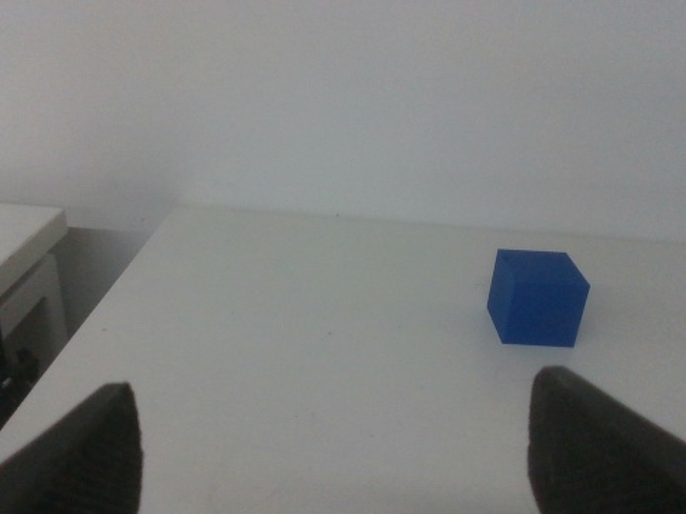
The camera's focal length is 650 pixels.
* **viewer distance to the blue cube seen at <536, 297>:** 0.45 metres
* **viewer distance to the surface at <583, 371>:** 0.45 metres
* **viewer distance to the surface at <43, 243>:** 0.60 metres
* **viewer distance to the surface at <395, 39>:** 0.58 metres
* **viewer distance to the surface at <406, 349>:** 0.46 metres
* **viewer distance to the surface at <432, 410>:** 0.40 metres
